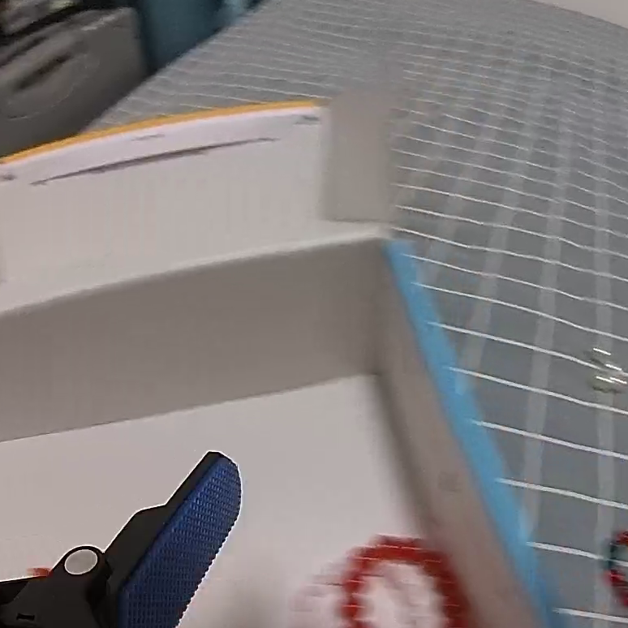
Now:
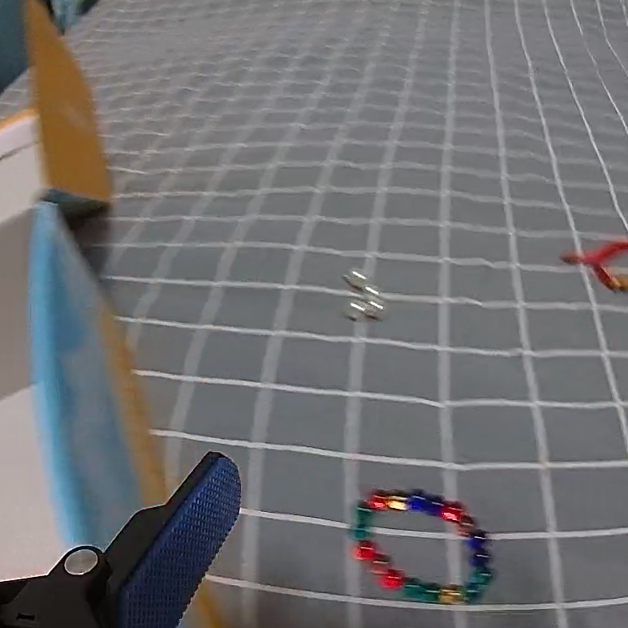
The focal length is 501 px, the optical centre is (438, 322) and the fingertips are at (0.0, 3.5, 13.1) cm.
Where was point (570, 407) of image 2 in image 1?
out of view
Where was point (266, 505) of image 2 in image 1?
[539, 537]
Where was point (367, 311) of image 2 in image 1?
[613, 385]
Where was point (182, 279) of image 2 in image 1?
[439, 322]
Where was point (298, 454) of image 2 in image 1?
[566, 497]
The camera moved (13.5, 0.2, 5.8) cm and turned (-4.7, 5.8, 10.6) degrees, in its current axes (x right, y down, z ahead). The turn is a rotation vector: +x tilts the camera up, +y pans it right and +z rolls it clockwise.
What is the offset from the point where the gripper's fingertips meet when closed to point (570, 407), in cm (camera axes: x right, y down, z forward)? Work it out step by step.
In image 1: out of view, so can't triangulate
Depth ≈ 26.8 cm
Right of the camera ≈ 7.3 cm
Down from the camera ≈ 4.7 cm
Offset = (right, down, depth) − fingertips = (7.3, 4.7, 26.8) − (0.0, 3.5, 13.1) = (7.3, 1.2, 13.7) cm
Between the fingers? no
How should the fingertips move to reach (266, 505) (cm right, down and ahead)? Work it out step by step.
In image 1: (539, 537)
Lens distortion: too large to triangulate
Depth ≈ 22.3 cm
Right of the camera ≈ -8.4 cm
Down from the camera ≈ 9.0 cm
Offset = (right, down, depth) − fingertips = (-8.4, 9.0, 22.3) − (0.0, 3.5, 13.1) = (-8.4, 5.5, 9.2) cm
Between the fingers? no
